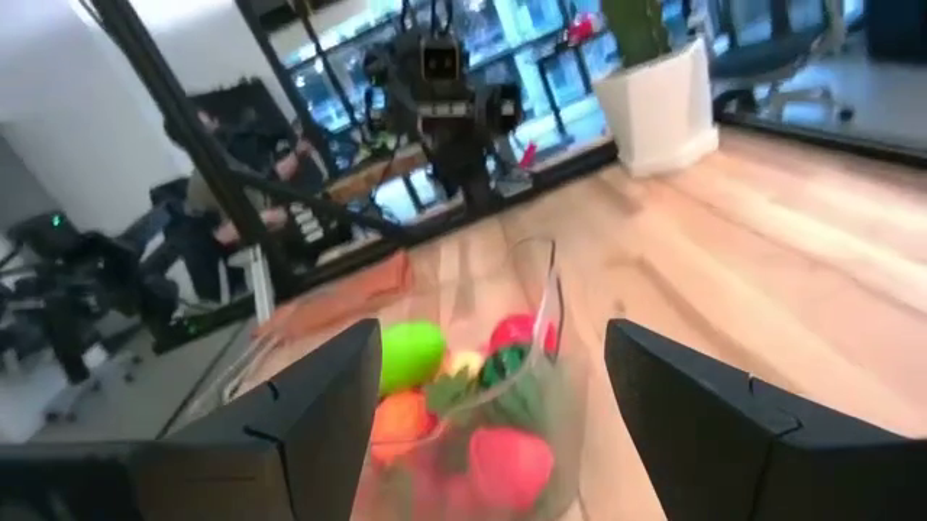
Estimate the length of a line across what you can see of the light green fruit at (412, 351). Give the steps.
Physical size ≈ 4.5 cm
Opposite edges: (412, 323), (412, 387)
Size in pixels = 387 − 323 = 64 px
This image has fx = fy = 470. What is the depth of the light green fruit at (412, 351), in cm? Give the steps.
Depth = focal length × physical size ÷ size in pixels = 470 × 4.5 ÷ 64 = 33.0 cm
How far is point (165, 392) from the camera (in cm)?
270.6
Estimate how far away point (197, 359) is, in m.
2.951
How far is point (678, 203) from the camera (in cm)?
53.4
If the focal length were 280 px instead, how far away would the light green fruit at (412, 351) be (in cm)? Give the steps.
Depth = focal length × physical size ÷ size in pixels = 280 × 4.5 ÷ 64 = 19.7 cm
